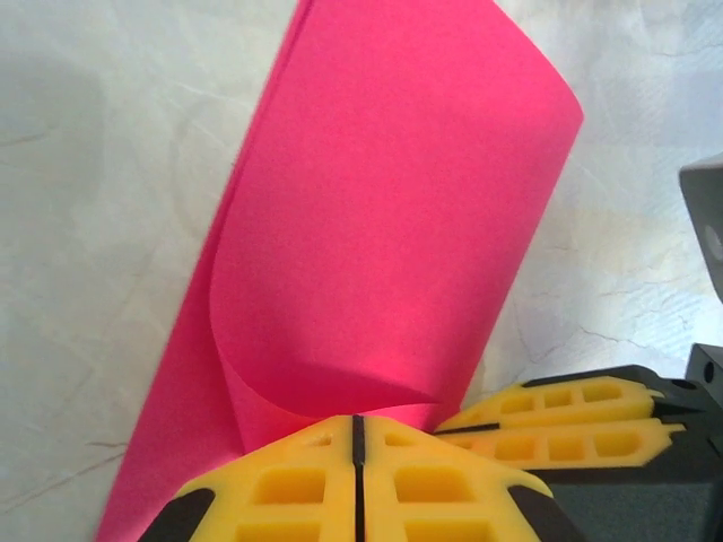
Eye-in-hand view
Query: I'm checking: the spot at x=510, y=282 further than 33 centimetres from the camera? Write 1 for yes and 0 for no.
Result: 0
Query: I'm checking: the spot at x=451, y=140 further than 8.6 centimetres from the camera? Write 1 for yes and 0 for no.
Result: 1
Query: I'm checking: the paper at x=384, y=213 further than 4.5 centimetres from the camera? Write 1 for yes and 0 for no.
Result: 1
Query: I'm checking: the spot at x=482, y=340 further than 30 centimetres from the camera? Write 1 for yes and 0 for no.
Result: 0
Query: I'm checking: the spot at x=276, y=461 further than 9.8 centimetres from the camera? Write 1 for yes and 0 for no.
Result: 0
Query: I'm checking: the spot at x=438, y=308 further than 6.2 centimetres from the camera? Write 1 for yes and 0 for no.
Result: 1
